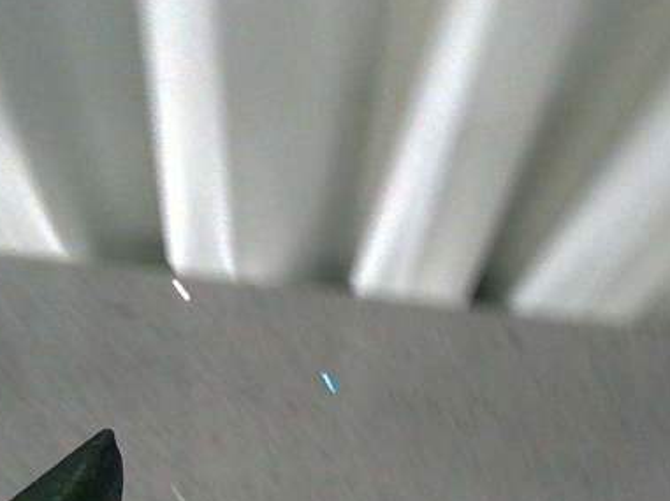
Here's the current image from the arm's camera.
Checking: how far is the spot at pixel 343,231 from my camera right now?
The spot at pixel 343,231 sits about 500 millimeters away.
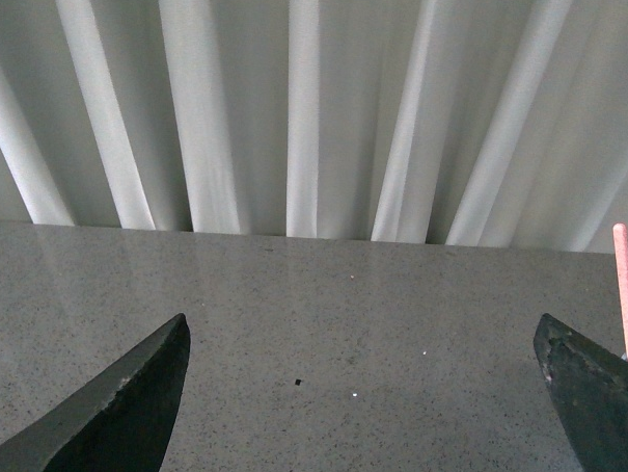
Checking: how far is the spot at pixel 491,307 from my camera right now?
The spot at pixel 491,307 sits about 522 millimeters away.
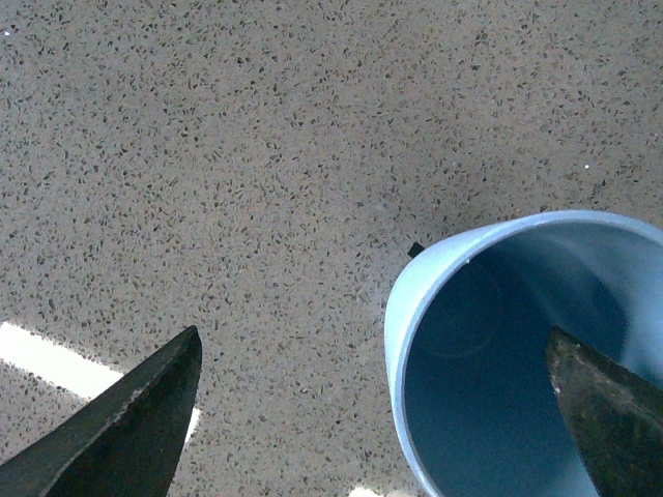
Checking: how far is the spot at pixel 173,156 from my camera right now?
The spot at pixel 173,156 sits about 192 millimeters away.
